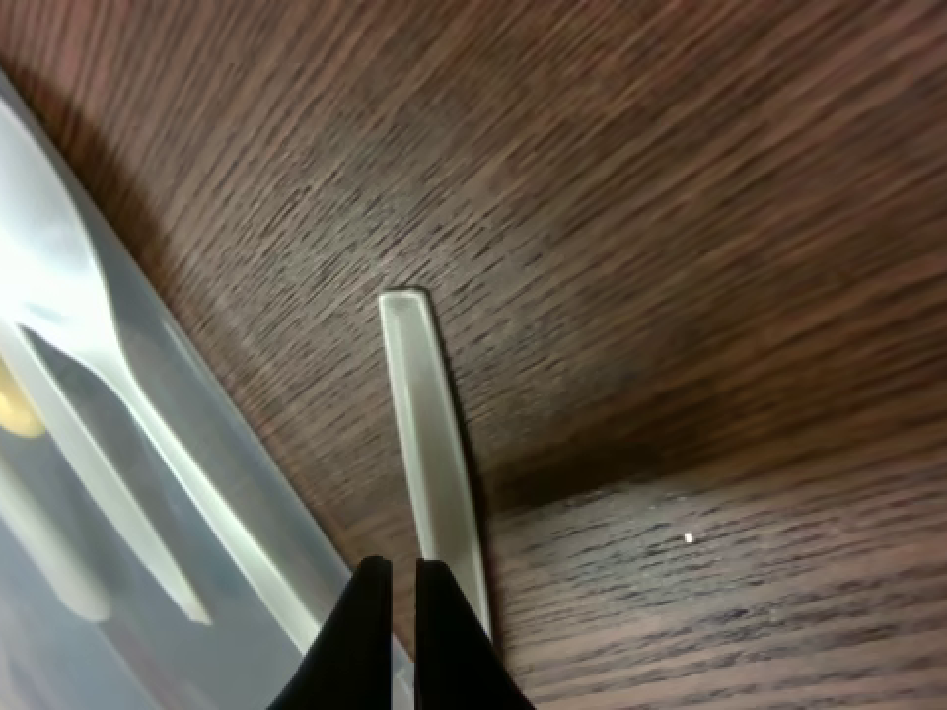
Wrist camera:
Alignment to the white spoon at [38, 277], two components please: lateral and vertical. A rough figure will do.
Left: 0.07 m, up: 0.04 m.

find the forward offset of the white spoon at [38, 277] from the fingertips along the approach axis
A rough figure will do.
0.04 m.

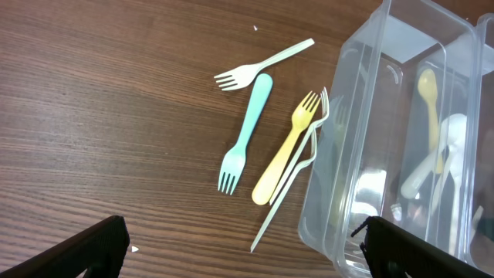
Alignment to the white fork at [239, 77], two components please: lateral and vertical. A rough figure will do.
Left: 0.01 m, up: 0.00 m.

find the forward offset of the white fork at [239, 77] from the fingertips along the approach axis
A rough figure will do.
0.25 m.

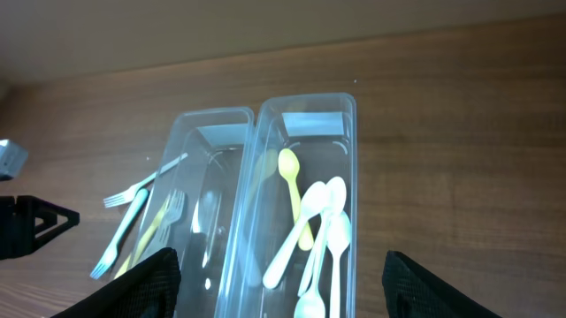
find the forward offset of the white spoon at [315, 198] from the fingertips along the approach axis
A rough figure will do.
0.27 m.

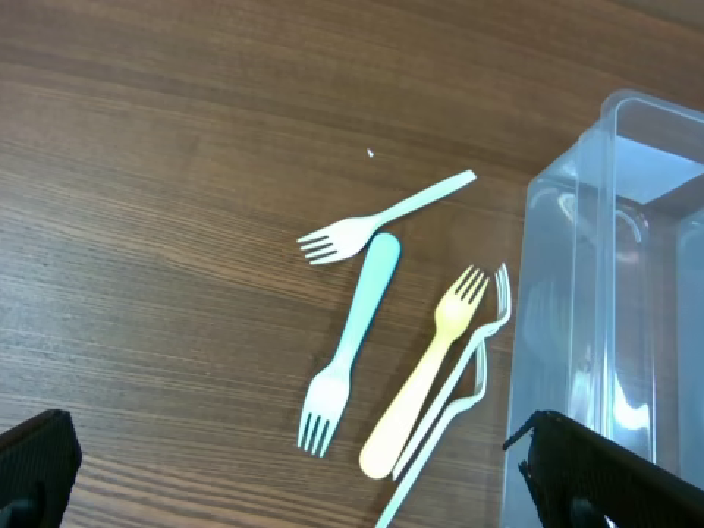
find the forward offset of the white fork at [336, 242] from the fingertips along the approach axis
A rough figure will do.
0.24 m.

